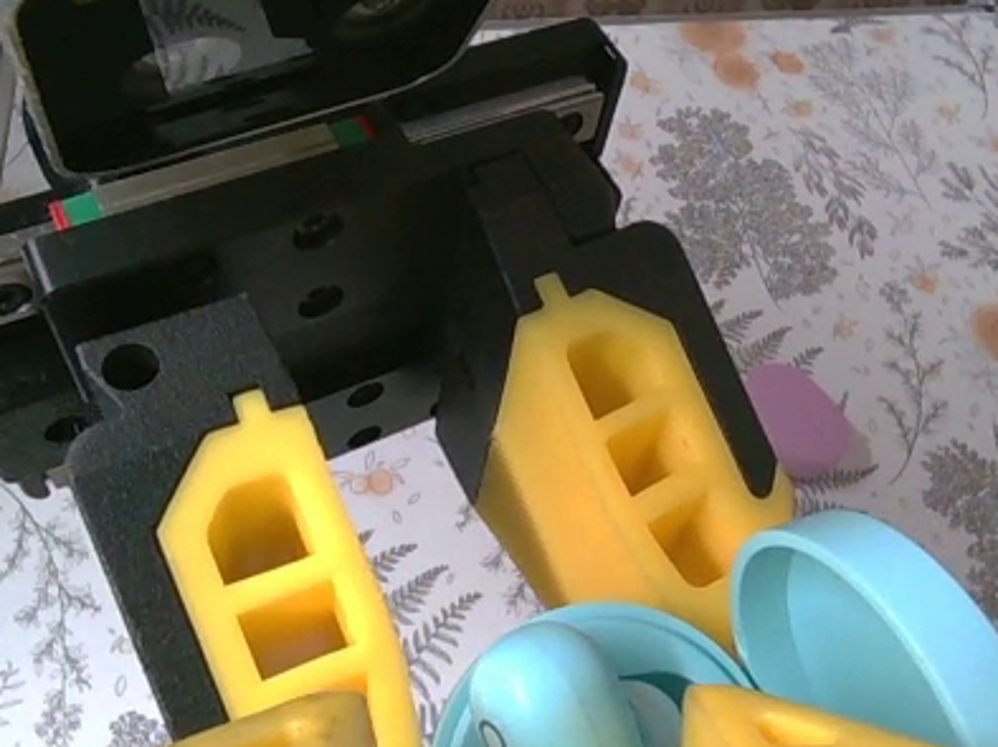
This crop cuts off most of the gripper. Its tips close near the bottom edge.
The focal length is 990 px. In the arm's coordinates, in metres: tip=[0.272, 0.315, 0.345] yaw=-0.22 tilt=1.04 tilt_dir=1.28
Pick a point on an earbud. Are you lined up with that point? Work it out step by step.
Earbud: pixel (550, 712)
Where the gripper would land if lowered vertically: (529, 735)
Gap right in the image: about 0.001 m
Gap up in the image: about 0.000 m
Image right, in the arm's axes = (cos(yaw), sin(yaw)) = (cos(-0.22), sin(-0.22)) = (0.976, -0.218)
Image up, in the arm's axes = (-sin(yaw), cos(yaw)) = (0.218, 0.976)
Move = gap right * image right + gap up * image up = 0.001 * (0.976, -0.218) + 0.000 * (0.218, 0.976) = (0.001, 0.000) m
New position = tip + move = (0.272, 0.315) + (0.001, 0.000) = (0.273, 0.315) m
Distance to move = sqrt(0.001^2 + 0.000^2) = 0.001 m
Lined up (within 0.02 m)? 0.001 < 0.02, so yes
